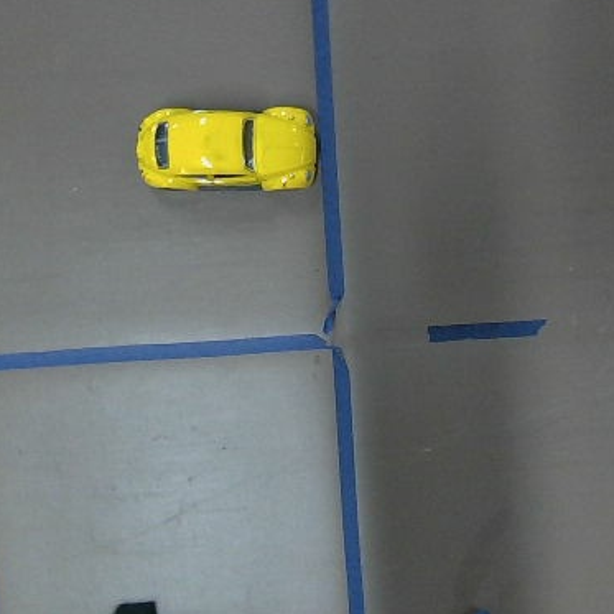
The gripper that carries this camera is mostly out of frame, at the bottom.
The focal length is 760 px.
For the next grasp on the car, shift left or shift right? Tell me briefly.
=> From what I can see, left.
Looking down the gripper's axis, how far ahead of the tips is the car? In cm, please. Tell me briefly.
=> About 28.8 cm.
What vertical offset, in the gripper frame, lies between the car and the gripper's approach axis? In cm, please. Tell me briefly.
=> Offset is 13.3 cm up.
